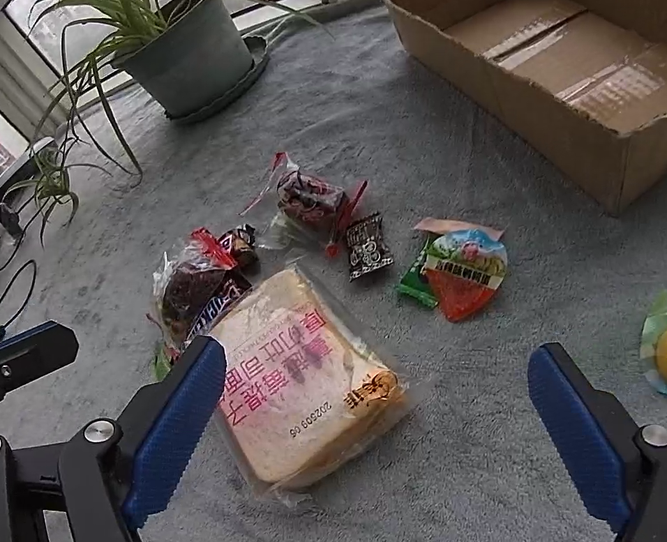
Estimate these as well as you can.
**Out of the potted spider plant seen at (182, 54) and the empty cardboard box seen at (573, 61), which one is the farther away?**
The potted spider plant.

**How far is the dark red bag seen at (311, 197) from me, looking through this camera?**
Around 0.262 m.

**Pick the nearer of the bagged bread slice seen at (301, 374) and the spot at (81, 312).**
The bagged bread slice seen at (301, 374).

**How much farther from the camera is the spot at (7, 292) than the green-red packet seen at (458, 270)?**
Around 0.292 m.

